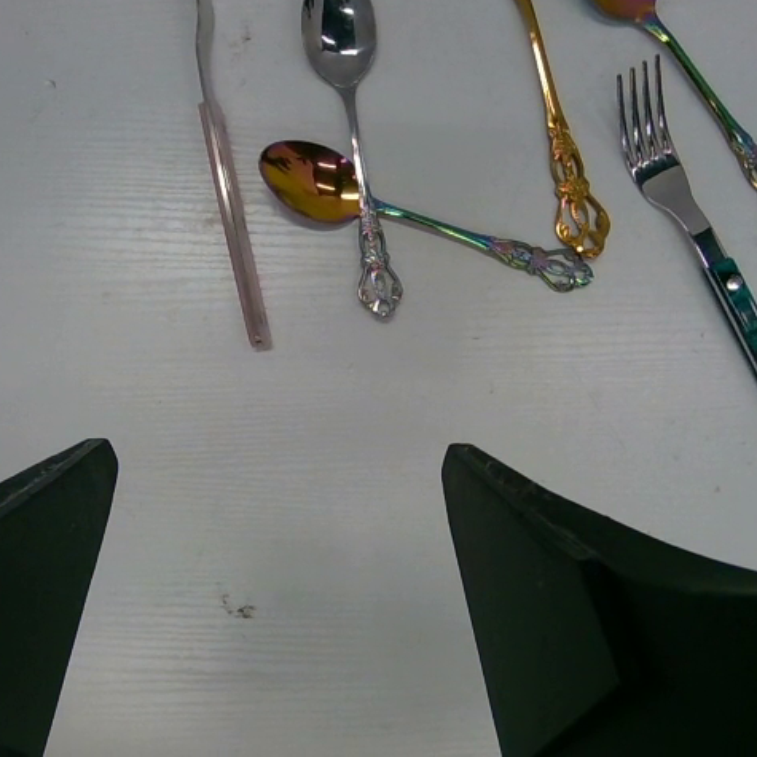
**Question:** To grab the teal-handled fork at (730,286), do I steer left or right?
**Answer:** right

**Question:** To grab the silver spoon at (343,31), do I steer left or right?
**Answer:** right

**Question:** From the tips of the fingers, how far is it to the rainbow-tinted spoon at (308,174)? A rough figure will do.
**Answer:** about 17 centimetres

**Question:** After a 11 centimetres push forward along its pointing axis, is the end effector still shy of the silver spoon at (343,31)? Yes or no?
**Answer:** yes

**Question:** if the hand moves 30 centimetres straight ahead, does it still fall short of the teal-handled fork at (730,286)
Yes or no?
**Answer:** no

